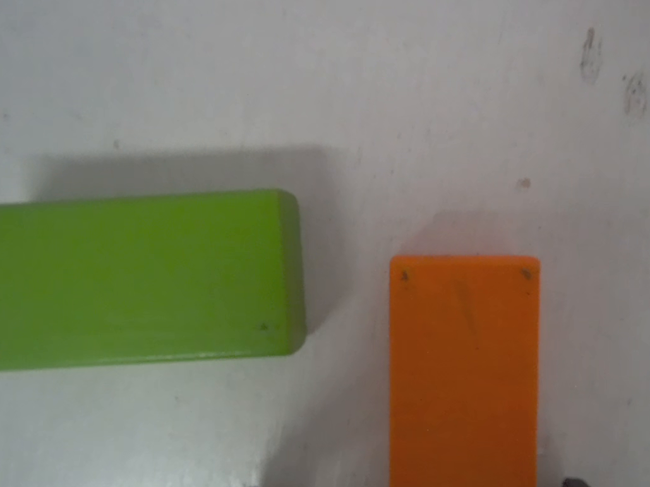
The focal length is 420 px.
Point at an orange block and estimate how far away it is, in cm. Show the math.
Pixel: (465, 433)
Opposite edges: (390, 444), (537, 444)
Size in pixels = 537 - 390 = 147 px
True size ~ 2.7 cm
Distance = focal length * true size / size in pixels = 420 * 2.7 / 147 = 7.7 cm
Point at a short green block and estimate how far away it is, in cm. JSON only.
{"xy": [131, 279], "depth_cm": 7.8}
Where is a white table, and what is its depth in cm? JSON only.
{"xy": [143, 38], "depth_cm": 8.9}
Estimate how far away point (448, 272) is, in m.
0.077
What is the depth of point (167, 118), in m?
0.090
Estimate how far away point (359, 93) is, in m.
0.090
